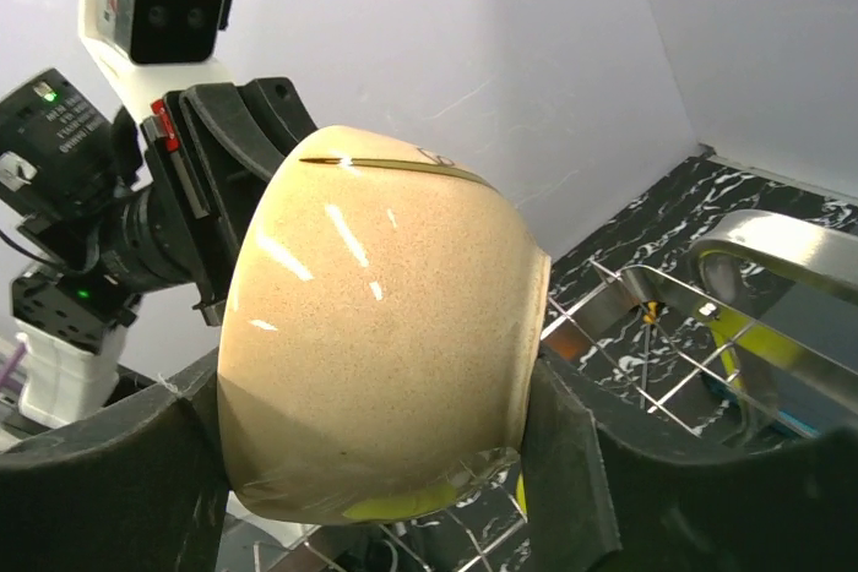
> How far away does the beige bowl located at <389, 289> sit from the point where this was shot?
Close to 0.112 m.
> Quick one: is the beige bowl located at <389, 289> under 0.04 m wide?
nope
